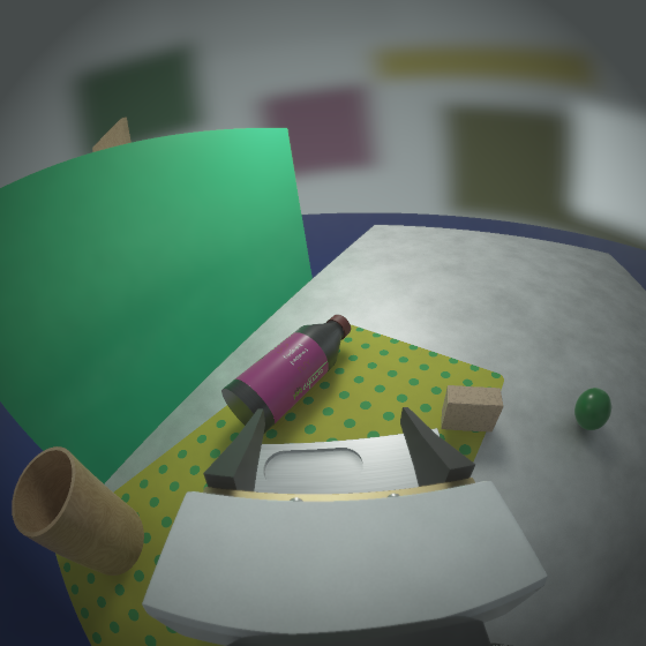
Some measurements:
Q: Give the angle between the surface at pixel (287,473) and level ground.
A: 0°
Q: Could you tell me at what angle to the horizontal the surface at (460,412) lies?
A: 90°
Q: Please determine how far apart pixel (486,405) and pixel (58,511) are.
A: 396 mm
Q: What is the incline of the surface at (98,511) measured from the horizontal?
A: 89°
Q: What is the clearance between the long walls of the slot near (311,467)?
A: 35 mm
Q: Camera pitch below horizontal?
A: 32°
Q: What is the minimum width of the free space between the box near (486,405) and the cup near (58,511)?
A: 290 mm
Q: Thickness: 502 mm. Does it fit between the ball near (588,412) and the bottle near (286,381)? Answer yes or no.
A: no
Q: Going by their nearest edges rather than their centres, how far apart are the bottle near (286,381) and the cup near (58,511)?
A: 146 mm
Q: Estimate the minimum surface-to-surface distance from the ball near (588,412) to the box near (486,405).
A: 93 mm
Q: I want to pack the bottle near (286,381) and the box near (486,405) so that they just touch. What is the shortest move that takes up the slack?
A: 123 mm
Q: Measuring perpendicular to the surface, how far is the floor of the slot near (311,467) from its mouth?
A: 4 mm
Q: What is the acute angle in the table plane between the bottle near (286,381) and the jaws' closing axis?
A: 52°
